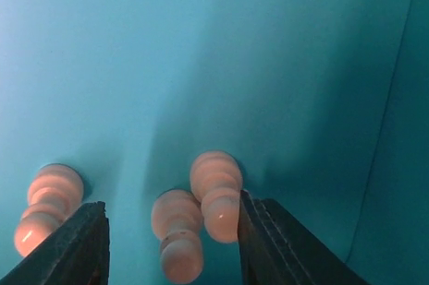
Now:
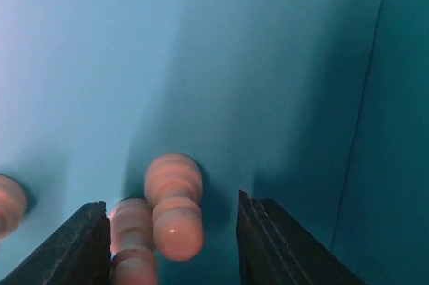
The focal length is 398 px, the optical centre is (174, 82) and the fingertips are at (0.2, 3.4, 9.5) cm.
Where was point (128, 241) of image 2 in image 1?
[175, 225]
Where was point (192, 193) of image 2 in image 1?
[232, 185]
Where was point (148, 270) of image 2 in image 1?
[195, 250]
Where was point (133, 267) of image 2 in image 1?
[181, 247]
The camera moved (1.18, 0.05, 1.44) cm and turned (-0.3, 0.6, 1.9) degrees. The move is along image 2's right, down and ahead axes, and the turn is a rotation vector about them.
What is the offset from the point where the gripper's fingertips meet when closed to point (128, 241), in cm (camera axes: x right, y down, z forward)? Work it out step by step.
In image 1: (175, 225)
Lens distortion: small
With the camera's turn undone = (175, 225) rotated by (0.3, -0.6, -1.9) degrees = (176, 223)
Parallax in x = 176 - 128 = 48 px
Pixels from centre = 176 - 174 = 2 px
Depth = (focal length × move right - pixels from centre × move ahead) / parallax = (398 × 1.18 - 2 × 1.44) / 48 = (469.64 - 2.88) / 48 = 466.76 / 48 = 9.7 cm
Right of the camera = (x - centre x) × depth / focal length = (128 - 174) × 9.7 / 398 = -1.1 cm
Down from the camera = (y - centre y) × depth / focal length = (241 - 82) × 9.7 / 398 = 3.9 cm
From the fingertips = (right, down, depth) - fingertips = (-1.1, 3.9, 9.7) - (0.2, 3.4, 9.5) = (-1.3, 0.5, 0.2) cm
Between the fingers? yes
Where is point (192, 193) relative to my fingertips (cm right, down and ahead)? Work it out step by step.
In image 1: (232, 185)
Lens distortion: small
With the camera's turn undone = (232, 185) rotated by (0.3, -0.6, -1.9) degrees = (231, 181)
Parallax in x = 231 - 192 = 39 px
Pixels from centre = 231 - 174 = 57 px
Depth = (focal length × move right - pixels from centre × move ahead) / parallax = (398 × 1.18 - 57 × 1.44) / 39 = (469.64 - 82.08) / 39 = 387.56 / 39 = 9.9 cm
Right of the camera = (x - centre x) × depth / focal length = (192 - 174) × 9.9 / 398 = 0.4 cm
Down from the camera = (y - centre y) × depth / focal length = (193 - 82) × 9.9 / 398 = 2.8 cm
From the fingertips = (right, down, depth) - fingertips = (0.4, 2.8, 9.9) - (0.2, 3.4, 9.5) = (0.2, -0.6, 0.4) cm
Between the fingers? maybe
